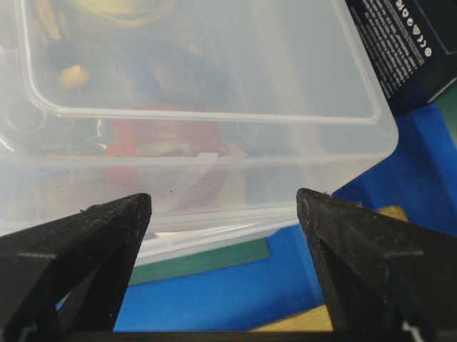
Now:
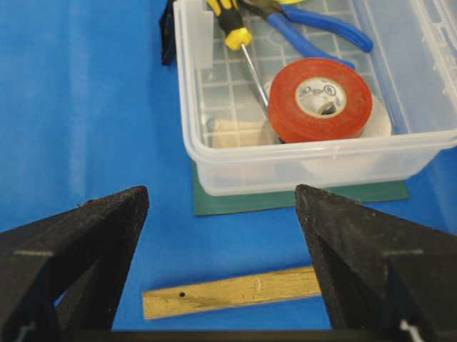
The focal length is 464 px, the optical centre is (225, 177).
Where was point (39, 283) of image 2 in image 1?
on the gripper
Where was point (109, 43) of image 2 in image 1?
out of view
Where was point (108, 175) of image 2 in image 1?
out of view
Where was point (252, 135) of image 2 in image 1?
hidden
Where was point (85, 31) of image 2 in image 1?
out of view
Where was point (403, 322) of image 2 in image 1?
on the gripper
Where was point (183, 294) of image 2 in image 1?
out of view
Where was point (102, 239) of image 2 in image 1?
on the gripper
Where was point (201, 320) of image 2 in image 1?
out of view
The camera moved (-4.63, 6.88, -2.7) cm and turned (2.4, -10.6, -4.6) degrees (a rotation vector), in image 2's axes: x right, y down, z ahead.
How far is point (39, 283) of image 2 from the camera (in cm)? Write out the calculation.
In image 1: it moves with the camera, so can't triangulate
Depth by eye: about 8.4 cm
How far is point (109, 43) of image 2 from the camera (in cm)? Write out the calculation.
In image 1: out of view, so can't triangulate
Depth by eye: about 41.4 cm
